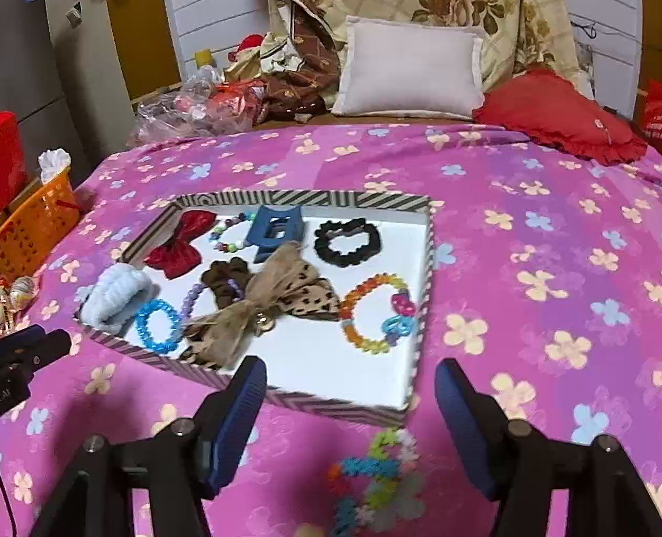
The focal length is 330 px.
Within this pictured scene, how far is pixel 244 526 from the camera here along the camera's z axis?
14.5 centimetres

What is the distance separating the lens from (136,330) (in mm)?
276

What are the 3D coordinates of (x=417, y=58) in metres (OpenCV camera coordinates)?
(0.228, -0.577, 0.726)

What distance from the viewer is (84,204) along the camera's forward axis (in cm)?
56.0

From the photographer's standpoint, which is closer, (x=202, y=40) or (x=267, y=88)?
(x=267, y=88)

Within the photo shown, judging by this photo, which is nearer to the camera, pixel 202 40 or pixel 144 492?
pixel 144 492

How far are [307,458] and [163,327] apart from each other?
0.611 feet

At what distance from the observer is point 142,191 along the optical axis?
1.809 feet

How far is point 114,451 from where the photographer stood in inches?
2.51

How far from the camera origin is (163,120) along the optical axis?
0.782 meters

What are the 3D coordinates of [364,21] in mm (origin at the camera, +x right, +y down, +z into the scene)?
(93, -770, 786)

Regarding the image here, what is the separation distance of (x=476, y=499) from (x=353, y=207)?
0.294 m

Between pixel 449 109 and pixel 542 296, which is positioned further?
pixel 449 109

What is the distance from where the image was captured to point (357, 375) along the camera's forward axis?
0.219 meters

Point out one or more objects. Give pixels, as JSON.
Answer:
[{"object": "colourful flower bracelet", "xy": [377, 478]}]

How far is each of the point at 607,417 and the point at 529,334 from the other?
0.317 feet

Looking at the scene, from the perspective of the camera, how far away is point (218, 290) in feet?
0.890

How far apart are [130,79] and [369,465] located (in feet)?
5.335
